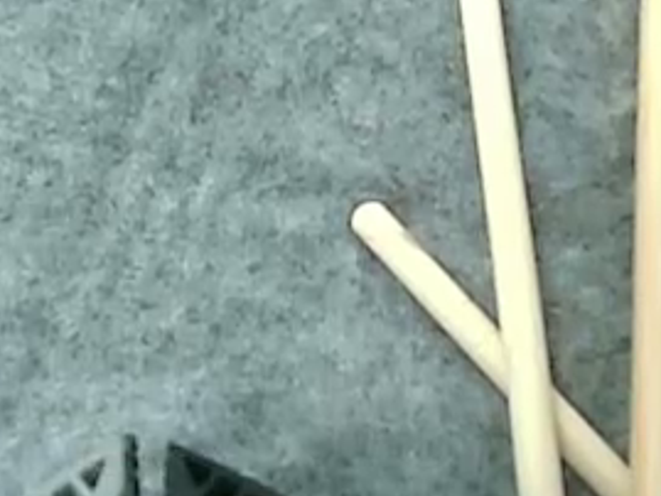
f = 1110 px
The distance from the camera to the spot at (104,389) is 15 centimeters.
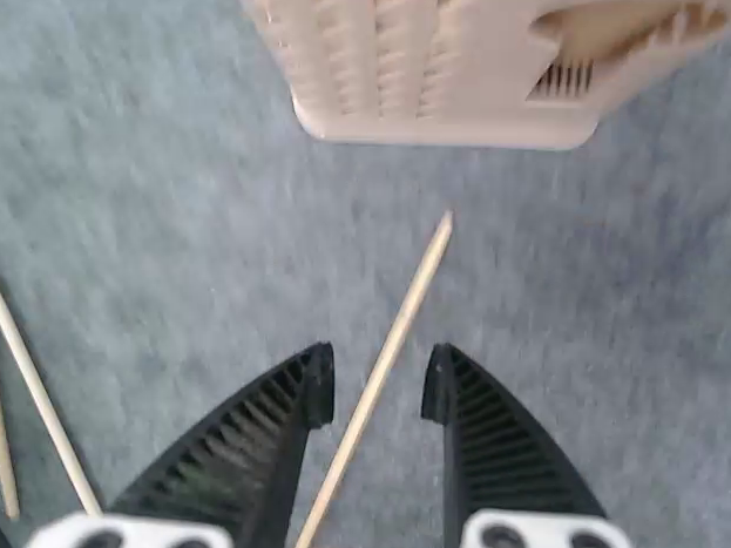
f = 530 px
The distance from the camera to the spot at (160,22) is 27 centimeters.
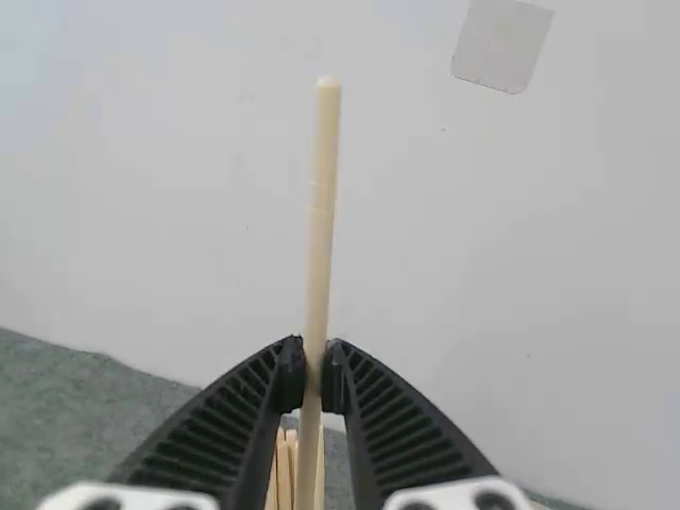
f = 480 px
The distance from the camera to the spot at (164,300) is 46 centimeters.
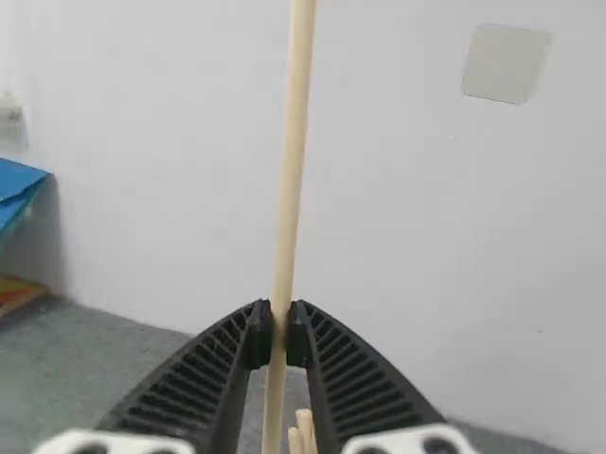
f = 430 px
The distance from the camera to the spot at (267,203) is 46 centimeters.
